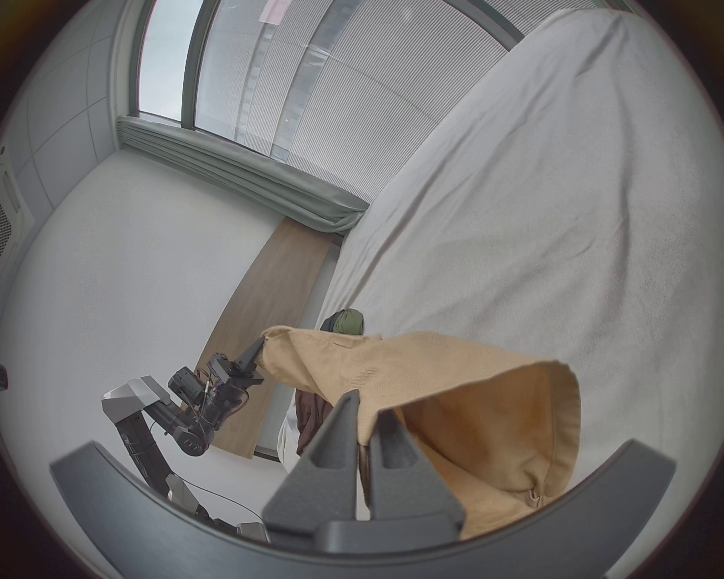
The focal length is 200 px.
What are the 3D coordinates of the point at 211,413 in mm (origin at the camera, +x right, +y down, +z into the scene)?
(-301, 247, 288)

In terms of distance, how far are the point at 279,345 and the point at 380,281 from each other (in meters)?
0.328

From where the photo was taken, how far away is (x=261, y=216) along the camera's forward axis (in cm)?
126.2

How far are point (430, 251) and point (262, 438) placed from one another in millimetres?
1046

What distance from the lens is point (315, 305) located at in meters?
1.193

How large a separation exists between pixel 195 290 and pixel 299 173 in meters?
0.940

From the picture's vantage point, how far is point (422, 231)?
44.5 cm

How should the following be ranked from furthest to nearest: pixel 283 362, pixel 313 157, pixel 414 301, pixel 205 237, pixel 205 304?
pixel 313 157, pixel 205 237, pixel 205 304, pixel 414 301, pixel 283 362

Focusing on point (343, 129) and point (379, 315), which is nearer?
point (379, 315)

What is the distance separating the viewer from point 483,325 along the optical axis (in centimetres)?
21.4

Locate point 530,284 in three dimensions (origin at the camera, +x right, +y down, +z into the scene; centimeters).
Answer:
(18.5, -0.6, 17.3)

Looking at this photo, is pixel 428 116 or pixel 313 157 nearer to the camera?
pixel 428 116

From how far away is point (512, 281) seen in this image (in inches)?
7.73

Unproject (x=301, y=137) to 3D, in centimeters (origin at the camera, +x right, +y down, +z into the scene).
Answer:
(-38.6, -97.5, 102.9)

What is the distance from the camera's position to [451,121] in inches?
23.69

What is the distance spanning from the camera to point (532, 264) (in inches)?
6.96

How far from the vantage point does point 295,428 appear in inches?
20.97

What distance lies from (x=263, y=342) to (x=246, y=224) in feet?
3.884

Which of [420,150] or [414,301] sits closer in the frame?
[414,301]

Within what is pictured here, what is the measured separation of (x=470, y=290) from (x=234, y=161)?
150.2 centimetres

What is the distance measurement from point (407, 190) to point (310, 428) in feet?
2.755

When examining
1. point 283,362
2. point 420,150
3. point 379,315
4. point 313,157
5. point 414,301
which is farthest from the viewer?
point 313,157

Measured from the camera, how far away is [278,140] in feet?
3.448
